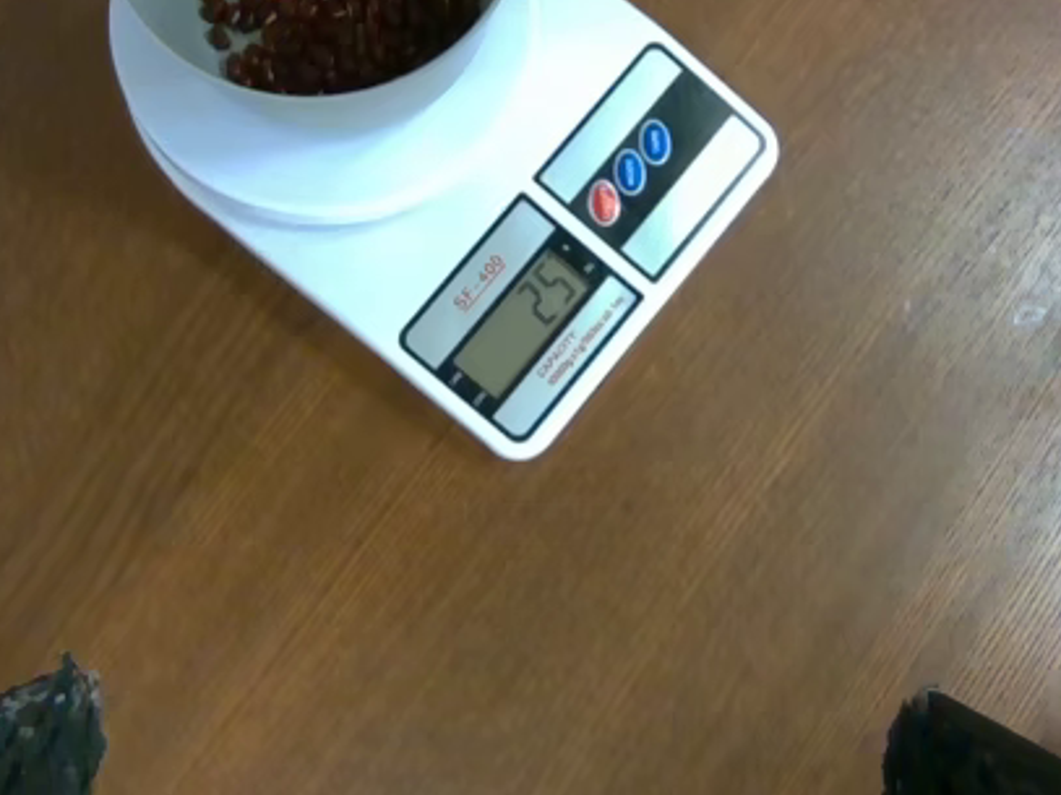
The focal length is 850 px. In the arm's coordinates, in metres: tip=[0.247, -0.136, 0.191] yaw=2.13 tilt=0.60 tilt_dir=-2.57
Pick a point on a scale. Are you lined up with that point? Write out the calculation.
Scale: at (491, 225)
Going straight down, the gripper lands at: (509, 610)
Offset right in the picture ≈ -0.007 m
Offset up in the picture ≈ 0.132 m
Picture right, in the arm's axes = (cos(yaw), sin(yaw)) = (cos(2.13), sin(2.13)) = (-0.531, 0.848)
Picture up, in the arm's axes = (-sin(yaw), cos(yaw)) = (-0.848, -0.531)
Move = offset right × picture right + offset up × picture up = -0.007 × (-0.531, 0.848) + 0.132 × (-0.848, -0.531) = (-0.108, -0.076) m
Target = tip + move = (0.247, -0.136) + (-0.108, -0.076) = (0.139, -0.212) m
Length of the move = √((-0.108)² + (-0.076)²) = 0.132 m
Lined up (within 0.02 m)? 0.132 ≥ 0.02, so no
